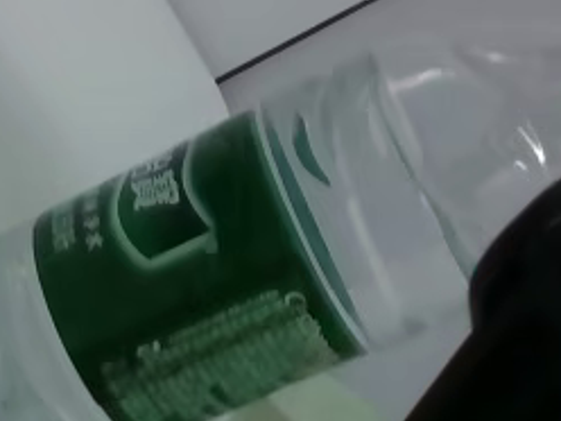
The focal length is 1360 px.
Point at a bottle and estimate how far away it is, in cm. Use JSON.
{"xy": [297, 238], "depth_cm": 27.1}
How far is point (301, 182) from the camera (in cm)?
27.1
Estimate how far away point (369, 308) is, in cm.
27.9
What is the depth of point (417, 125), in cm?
26.9
